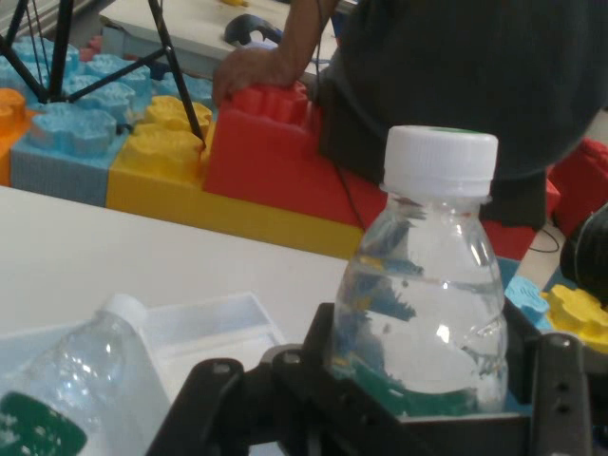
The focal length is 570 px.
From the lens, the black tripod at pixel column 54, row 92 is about 98.1 cm away.
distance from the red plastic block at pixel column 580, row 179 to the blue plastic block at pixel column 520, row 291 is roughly 158.9 cm
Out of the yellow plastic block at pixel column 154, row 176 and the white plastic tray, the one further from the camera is the yellow plastic block.
